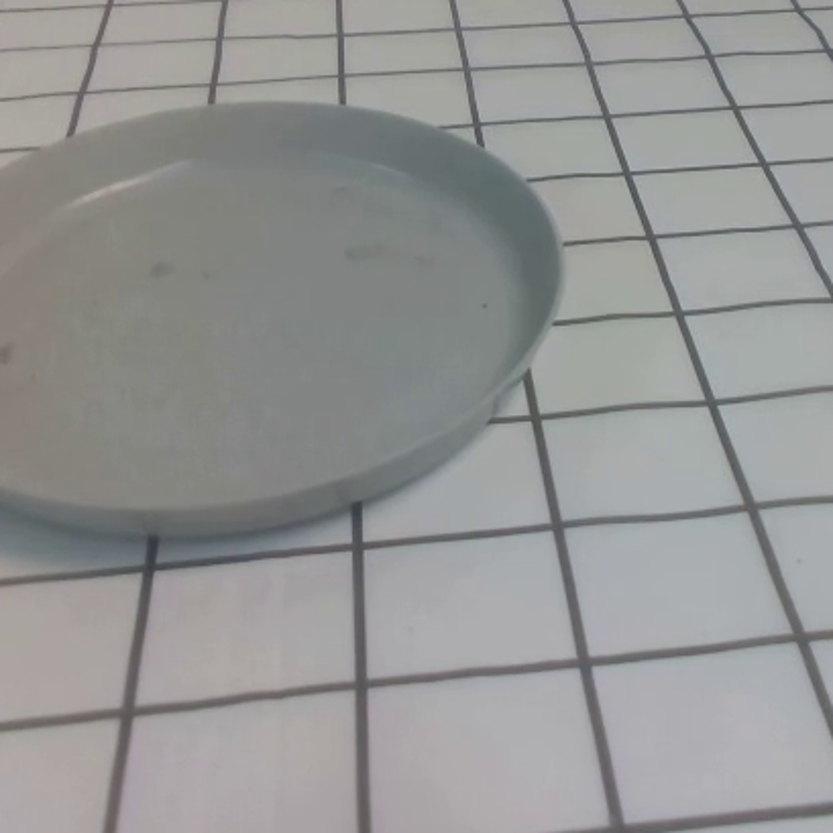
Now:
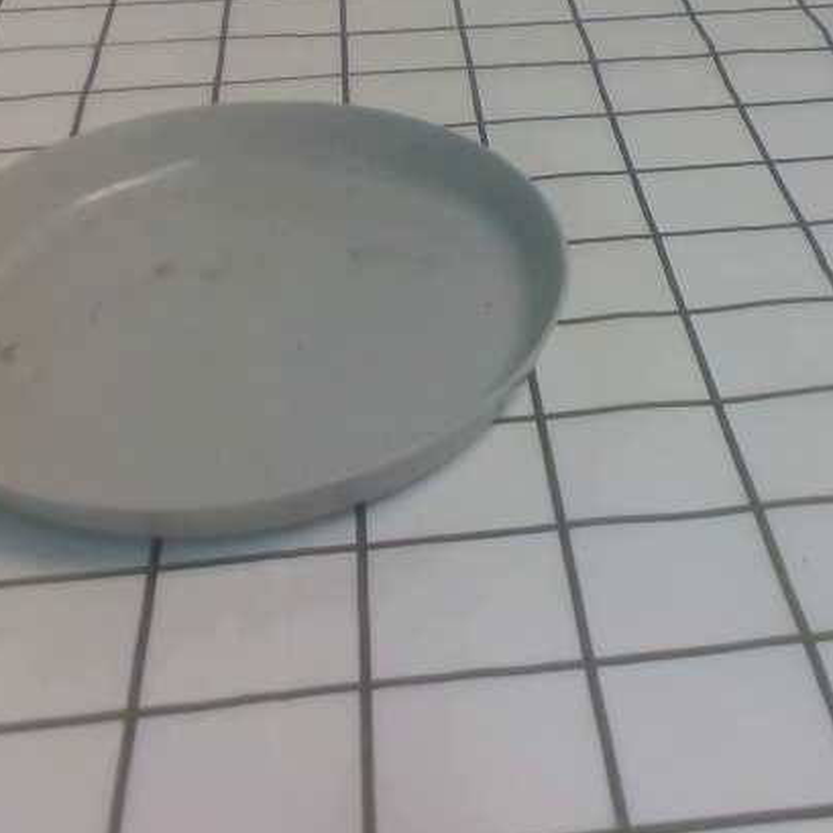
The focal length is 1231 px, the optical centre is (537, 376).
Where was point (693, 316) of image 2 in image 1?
[688, 318]
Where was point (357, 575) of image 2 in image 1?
[353, 574]
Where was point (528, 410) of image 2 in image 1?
[523, 410]
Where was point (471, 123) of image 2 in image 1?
[467, 124]
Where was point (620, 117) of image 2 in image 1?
[615, 119]
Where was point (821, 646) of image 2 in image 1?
[815, 646]
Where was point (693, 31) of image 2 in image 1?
[688, 33]
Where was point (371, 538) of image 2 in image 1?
[367, 538]
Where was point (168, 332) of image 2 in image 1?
[164, 333]
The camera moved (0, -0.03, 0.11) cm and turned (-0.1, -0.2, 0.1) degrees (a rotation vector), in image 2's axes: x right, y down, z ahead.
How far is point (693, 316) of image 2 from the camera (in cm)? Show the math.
In image 1: (688, 318)
Lens distortion: small
Corrected for the turn = (688, 318) rotated by (0.1, 0.2, -0.1) degrees = (692, 316)
Disparity in x = 692 − 693 = -1 px, too small to triangulate
Estimated depth ≈ 37.2 cm
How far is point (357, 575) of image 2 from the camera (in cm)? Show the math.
In image 1: (353, 574)
Lens distortion: small
Corrected for the turn = (353, 574) rotated by (0.1, 0.2, -0.1) degrees = (358, 572)
Disparity in y = 572 − 575 = -3 px, too small to triangulate
Estimated depth ≈ 29.6 cm
